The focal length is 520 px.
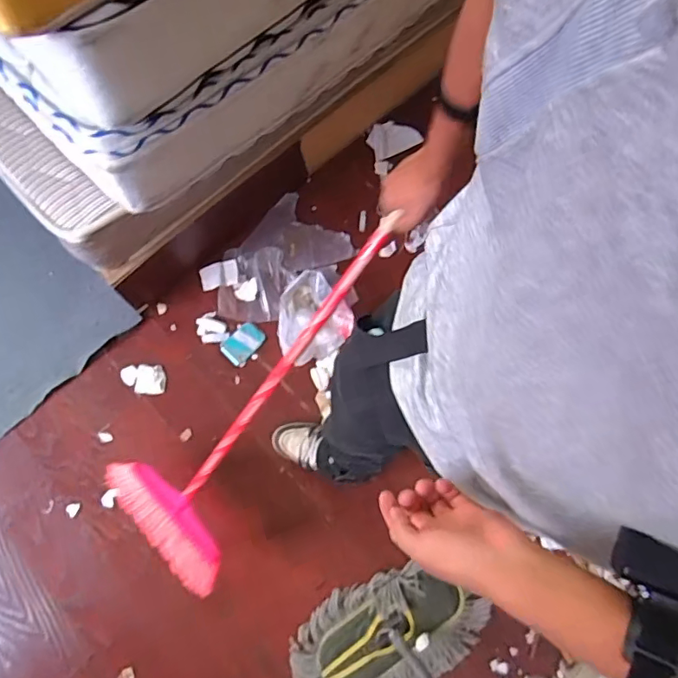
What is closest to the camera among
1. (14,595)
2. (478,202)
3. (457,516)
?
(478,202)

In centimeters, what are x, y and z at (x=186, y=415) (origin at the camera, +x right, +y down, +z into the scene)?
(-39.6, 19.6, 133.3)

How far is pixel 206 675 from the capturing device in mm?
1202

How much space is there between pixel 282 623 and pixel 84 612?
465 mm

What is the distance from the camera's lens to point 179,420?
1.324 metres

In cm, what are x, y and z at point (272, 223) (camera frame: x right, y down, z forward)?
(-19.2, -33.0, 146.0)

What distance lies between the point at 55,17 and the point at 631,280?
0.701 metres

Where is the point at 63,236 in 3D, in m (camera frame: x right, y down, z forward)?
(-0.545, -0.202, 0.991)

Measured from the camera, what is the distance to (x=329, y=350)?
4.489 feet

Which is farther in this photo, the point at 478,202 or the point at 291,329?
the point at 291,329

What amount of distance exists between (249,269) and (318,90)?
20.16 inches

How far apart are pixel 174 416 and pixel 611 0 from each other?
129.3 cm

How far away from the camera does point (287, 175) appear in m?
1.497

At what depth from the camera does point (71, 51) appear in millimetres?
632

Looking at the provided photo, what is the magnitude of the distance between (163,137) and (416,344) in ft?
2.048

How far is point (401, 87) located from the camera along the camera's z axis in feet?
5.019

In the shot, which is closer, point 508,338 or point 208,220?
point 508,338

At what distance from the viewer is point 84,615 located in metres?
1.211

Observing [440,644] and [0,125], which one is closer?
[0,125]

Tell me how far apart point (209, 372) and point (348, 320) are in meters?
0.400

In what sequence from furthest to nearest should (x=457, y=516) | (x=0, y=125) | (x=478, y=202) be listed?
1. (x=0, y=125)
2. (x=457, y=516)
3. (x=478, y=202)

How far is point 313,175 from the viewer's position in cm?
153.1

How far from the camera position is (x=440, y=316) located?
409 millimetres
